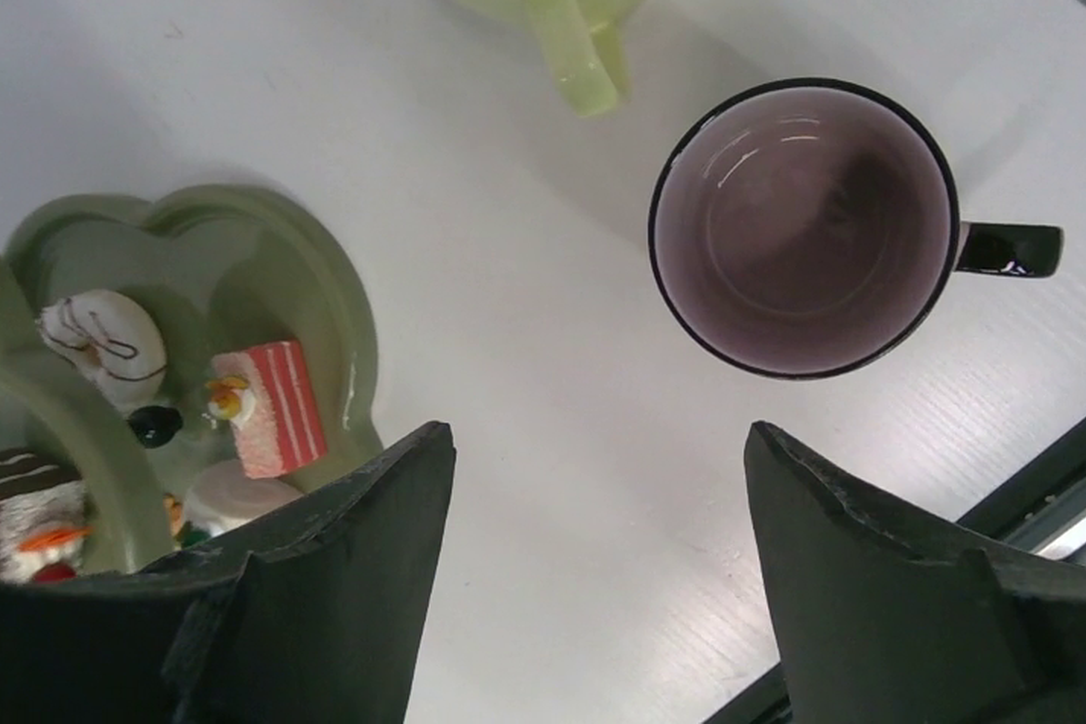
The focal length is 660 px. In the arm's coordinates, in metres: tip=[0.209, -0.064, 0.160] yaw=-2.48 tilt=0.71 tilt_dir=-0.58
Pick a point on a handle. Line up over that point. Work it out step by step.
Handle: at (1015, 251)
Spot straight below the gripper: (692, 321)
Gap right in the image ≈ 0.104 m
Gap up in the image ≈ 0.039 m
Image right, in the arm's axes = (cos(yaw), sin(yaw)) = (cos(-2.48), sin(-2.48)) = (-0.789, -0.614)
Image up, in the arm's axes = (-sin(yaw), cos(yaw)) = (0.614, -0.789)
Move = gap right · image right + gap up · image up = 0.104 · (-0.789, -0.614) + 0.039 · (0.614, -0.789) = (-0.058, -0.095) m
New position = tip + move = (0.209, -0.064) + (-0.058, -0.095) = (0.151, -0.159) m
Distance to move = √((-0.058)² + (-0.095)²) = 0.111 m
Lined up already (within 0.02 m)? 0.111 ≥ 0.02, so no
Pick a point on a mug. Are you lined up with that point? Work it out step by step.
Mug: at (812, 241)
Spot straight below the gripper: (692, 321)
Gap right in the image ≈ 0.049 m
Gap up in the image ≈ 0.038 m
Image right, in the arm's axes = (cos(yaw), sin(yaw)) = (cos(-2.48), sin(-2.48)) = (-0.789, -0.614)
Image up, in the arm's axes = (-sin(yaw), cos(yaw)) = (0.614, -0.789)
Move = gap right · image right + gap up · image up = 0.049 · (-0.789, -0.614) + 0.038 · (0.614, -0.789) = (-0.015, -0.060) m
New position = tip + move = (0.209, -0.064) + (-0.015, -0.060) = (0.194, -0.124) m
Distance to move = √((-0.015)² + (-0.060)²) = 0.062 m
Lined up (within 0.02 m)? 0.062 ≥ 0.02, so no
